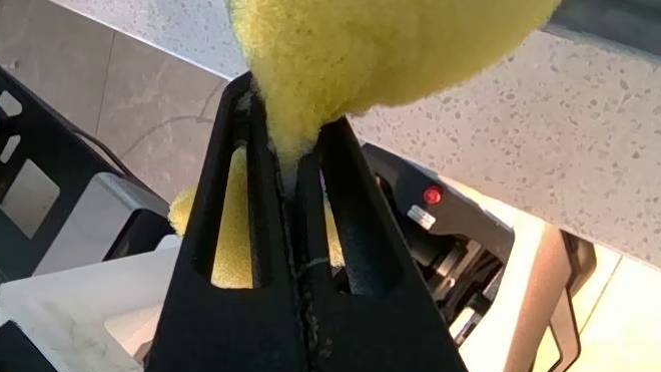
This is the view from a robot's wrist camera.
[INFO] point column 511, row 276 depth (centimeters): 107
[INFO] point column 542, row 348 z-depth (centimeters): 112
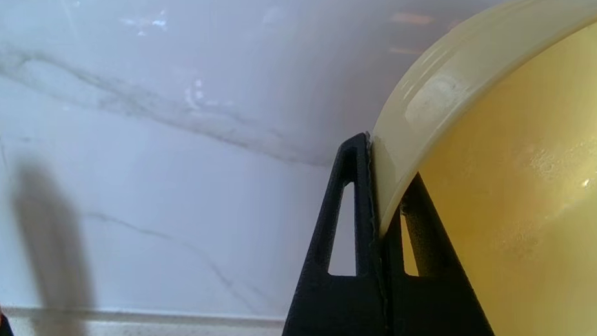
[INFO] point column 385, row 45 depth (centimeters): 32
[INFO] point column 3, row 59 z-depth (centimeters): 34
